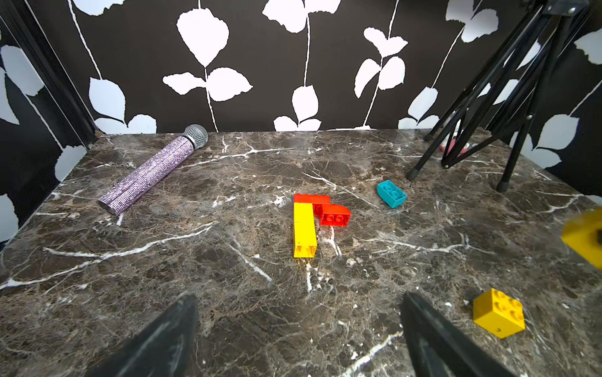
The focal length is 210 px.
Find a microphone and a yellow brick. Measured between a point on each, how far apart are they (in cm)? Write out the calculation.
Microphone: pixel (134, 185), depth ≈ 35.3 cm
Yellow brick: pixel (496, 309), depth ≈ 25.5 cm
Difference in the image plane ≈ 53.1 cm
Depth difference = 35.3 - 25.5 = 9.8 cm
Straight-line distance = √(difference in the image plane² + depth difference²) = √(53.1² + 9.8²) = 54.0 cm
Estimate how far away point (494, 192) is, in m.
0.471
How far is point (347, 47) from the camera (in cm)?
50.8
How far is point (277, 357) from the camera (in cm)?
23.4
